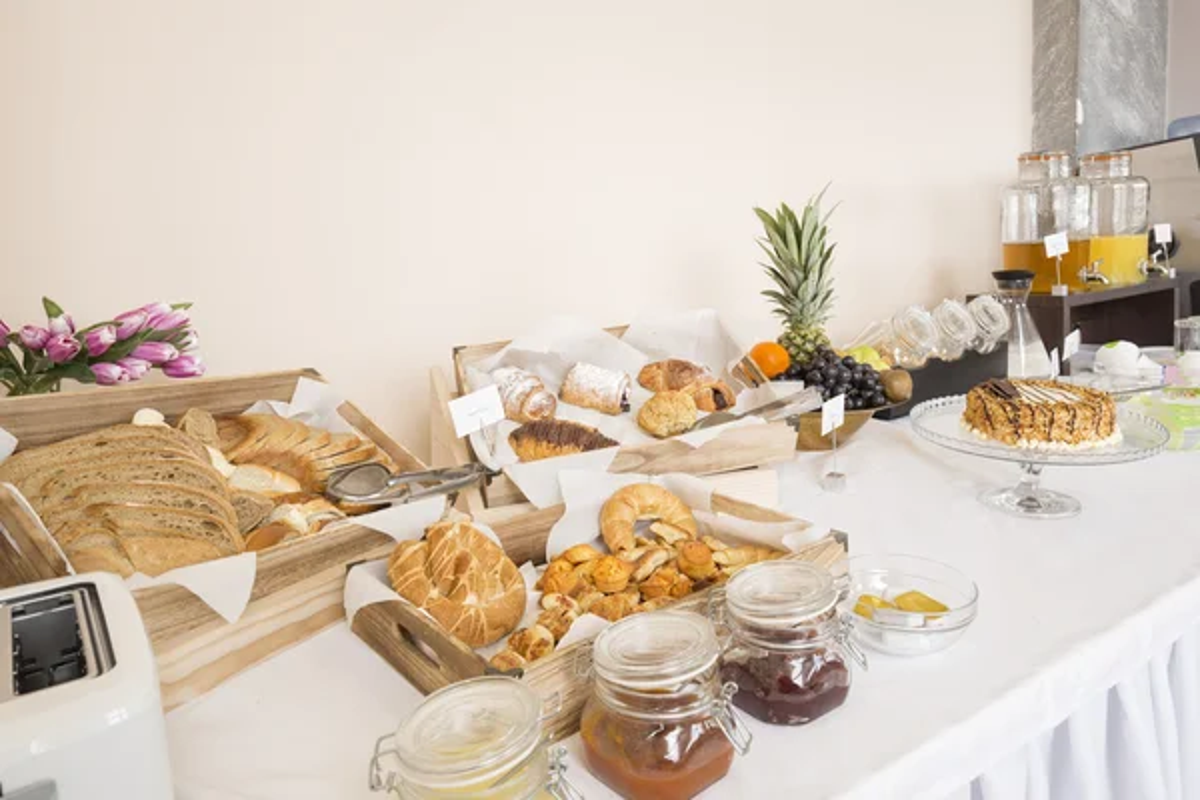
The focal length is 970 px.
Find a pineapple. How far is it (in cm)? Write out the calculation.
Pixel: (799, 275)
Edges: (795, 213), (807, 363)
Apparent size = √((807 − 795)² + (363 − 213)²) = 150 px
Actual size ≈ 22.8 cm
Distance = focal length × actual size / apparent size = 970 × 22.8 / 150 = 147.4 cm
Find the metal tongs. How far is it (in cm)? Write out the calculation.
Pixel: (401, 483)
Edges: (327, 489), (499, 473)
Apparent size = √((499 − 327)² + (489 − 473)²) = 173 px
Actual size ≈ 17.2 cm
Distance = focal length × actual size / apparent size = 970 × 17.2 / 173 = 96.4 cm
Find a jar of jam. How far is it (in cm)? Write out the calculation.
Pixel: (787, 643)
Edges: (773, 563), (801, 723)
Apparent size = √((801 − 773)² + (723 − 563)²) = 162 px
Actual size ≈ 11.8 cm
Distance = focal length × actual size / apparent size = 970 × 11.8 / 162 = 70.7 cm
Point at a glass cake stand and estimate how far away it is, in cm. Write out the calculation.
Pixel: (1035, 461)
Edges: (913, 429), (1159, 453)
Apparent size = √((1159 − 913)² + (453 − 429)²) = 247 px
Actual size ≈ 28.2 cm
Distance = focal length × actual size / apparent size = 970 × 28.2 / 247 = 110.7 cm
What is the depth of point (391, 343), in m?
1.350
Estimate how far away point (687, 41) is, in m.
1.560
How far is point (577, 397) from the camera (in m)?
1.269
